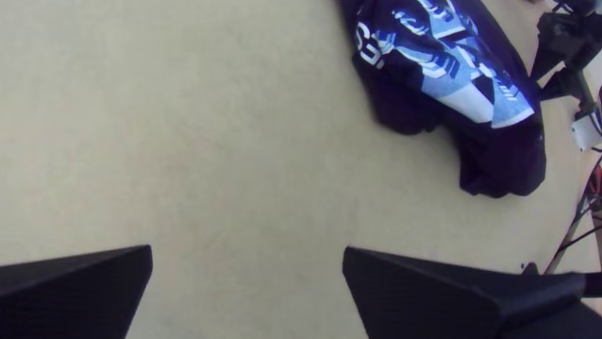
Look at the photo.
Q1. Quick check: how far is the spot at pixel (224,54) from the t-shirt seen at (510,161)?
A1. 291 millimeters

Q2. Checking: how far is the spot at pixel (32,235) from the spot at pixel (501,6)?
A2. 754 millimeters

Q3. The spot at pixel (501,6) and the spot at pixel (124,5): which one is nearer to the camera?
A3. The spot at pixel (124,5)

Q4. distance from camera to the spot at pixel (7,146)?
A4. 217 millimeters

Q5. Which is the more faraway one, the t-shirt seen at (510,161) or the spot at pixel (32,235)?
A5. The t-shirt seen at (510,161)

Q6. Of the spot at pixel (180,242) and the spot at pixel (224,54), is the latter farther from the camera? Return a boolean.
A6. True

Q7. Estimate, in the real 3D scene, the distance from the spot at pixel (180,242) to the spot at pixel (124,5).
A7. 260 millimeters

